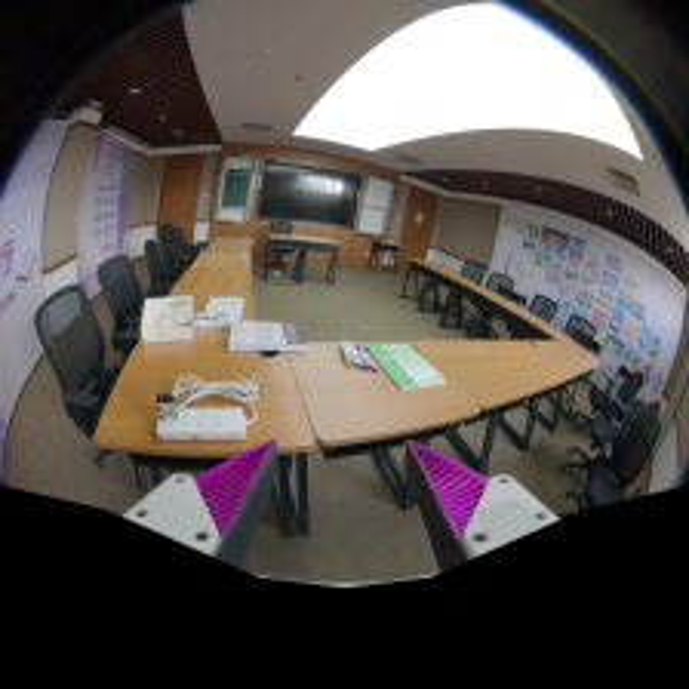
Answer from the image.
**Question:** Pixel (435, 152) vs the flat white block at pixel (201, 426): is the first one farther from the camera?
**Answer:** Yes

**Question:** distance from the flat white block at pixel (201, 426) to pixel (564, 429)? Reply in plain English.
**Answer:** They're about 3.13 meters apart.

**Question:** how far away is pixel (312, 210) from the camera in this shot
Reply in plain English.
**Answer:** It's roughly 5.45 meters from the lens.

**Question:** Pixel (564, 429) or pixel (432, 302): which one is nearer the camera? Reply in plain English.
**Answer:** Pixel (564, 429), by the look of it.

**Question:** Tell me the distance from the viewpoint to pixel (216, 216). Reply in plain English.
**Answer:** I'd say 4.77 meters.

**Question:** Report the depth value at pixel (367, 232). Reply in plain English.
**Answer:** 6.25 meters from the camera.

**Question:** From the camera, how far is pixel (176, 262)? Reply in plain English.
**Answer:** Its depth is about 2.19 meters.

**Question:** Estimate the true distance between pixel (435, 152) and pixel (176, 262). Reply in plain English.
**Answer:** Roughly 4.02 meters in a straight line.

